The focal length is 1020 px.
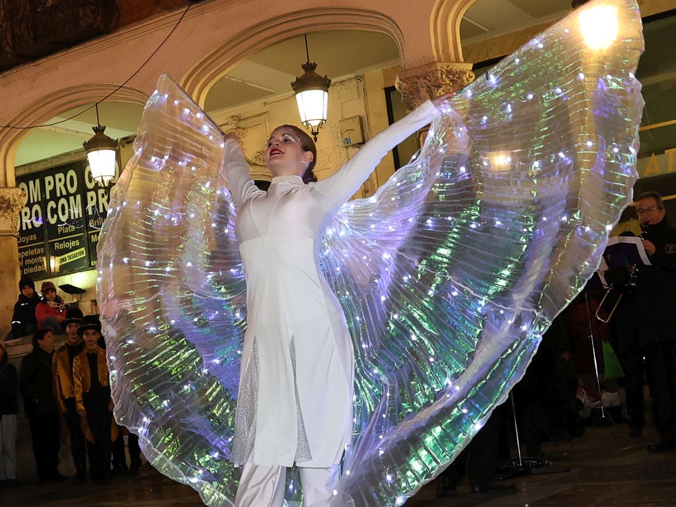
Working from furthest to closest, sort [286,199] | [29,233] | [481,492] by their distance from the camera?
[29,233] → [481,492] → [286,199]

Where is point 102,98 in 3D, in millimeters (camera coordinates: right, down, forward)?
(-3846, -2537, 16958)

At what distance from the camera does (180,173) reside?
5570 mm

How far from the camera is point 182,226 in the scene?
5494 millimetres

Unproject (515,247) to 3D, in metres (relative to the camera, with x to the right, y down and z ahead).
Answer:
(0.91, -0.03, 5.20)

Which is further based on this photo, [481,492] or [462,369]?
[481,492]

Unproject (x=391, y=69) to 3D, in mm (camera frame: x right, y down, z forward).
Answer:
(961, -3285, 18326)

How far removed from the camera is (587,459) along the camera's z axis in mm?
8257

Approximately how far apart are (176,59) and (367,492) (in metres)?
12.2

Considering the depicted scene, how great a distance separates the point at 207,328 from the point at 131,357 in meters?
0.42

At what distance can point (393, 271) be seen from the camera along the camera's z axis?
205 inches

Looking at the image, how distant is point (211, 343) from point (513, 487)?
2.77 m

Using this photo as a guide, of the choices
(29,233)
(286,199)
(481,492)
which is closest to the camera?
(286,199)

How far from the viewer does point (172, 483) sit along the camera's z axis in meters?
10.7

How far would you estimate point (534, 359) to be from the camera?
7.90 m

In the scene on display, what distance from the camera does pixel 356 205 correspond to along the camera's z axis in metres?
5.05

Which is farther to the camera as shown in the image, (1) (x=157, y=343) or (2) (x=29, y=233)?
(2) (x=29, y=233)

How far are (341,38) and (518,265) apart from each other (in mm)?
12061

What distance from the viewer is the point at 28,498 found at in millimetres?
11150

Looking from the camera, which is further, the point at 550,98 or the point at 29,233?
the point at 29,233

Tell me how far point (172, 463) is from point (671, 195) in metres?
12.3

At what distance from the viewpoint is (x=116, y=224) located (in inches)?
218

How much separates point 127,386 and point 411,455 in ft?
4.99
